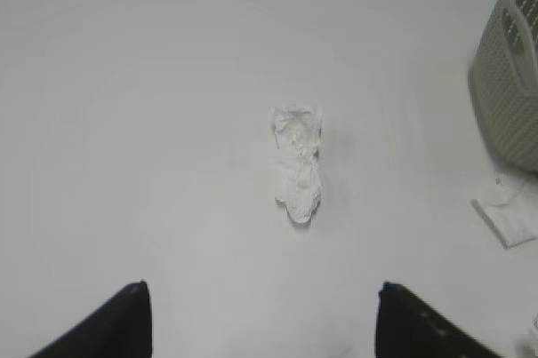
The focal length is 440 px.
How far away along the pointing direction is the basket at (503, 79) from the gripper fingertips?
10 inches
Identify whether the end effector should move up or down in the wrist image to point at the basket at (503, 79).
up
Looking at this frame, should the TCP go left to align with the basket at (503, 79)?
no
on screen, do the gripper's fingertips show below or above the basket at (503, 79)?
below
